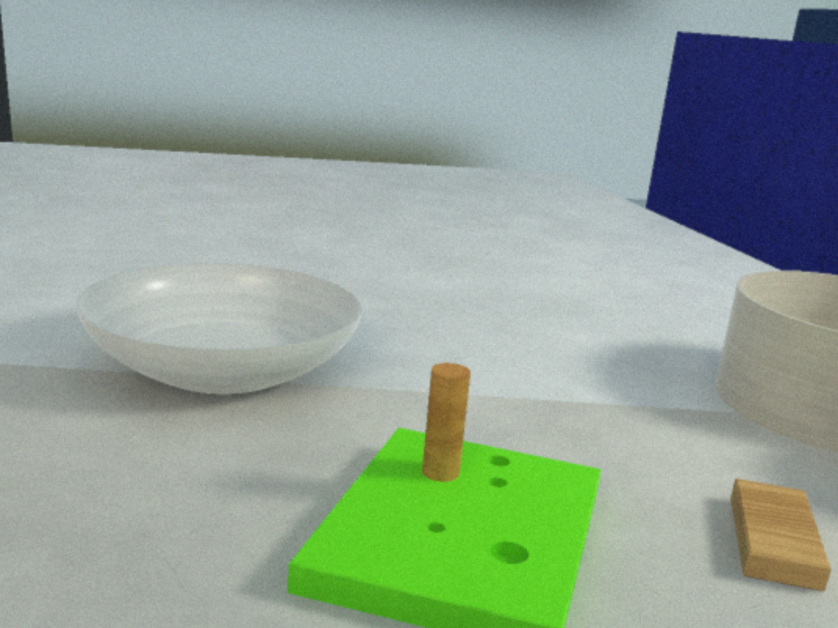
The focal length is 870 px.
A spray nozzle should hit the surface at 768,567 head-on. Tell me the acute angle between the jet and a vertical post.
90°.
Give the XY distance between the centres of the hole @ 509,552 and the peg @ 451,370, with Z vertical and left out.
53 mm.
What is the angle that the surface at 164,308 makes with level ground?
43°.
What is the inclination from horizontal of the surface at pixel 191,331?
1°.
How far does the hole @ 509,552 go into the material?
5 mm.
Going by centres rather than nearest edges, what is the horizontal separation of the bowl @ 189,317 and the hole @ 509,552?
196 mm.
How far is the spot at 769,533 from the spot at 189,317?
293 mm.
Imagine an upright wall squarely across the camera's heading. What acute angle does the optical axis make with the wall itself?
72°.
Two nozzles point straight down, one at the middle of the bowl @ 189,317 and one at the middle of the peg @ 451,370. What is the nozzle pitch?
146 mm.
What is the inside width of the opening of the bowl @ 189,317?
122 mm.
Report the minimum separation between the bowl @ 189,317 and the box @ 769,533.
173 mm.
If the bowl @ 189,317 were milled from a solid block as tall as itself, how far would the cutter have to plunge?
25 mm.
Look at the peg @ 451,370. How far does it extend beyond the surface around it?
40 mm.
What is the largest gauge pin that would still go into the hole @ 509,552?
12 mm.
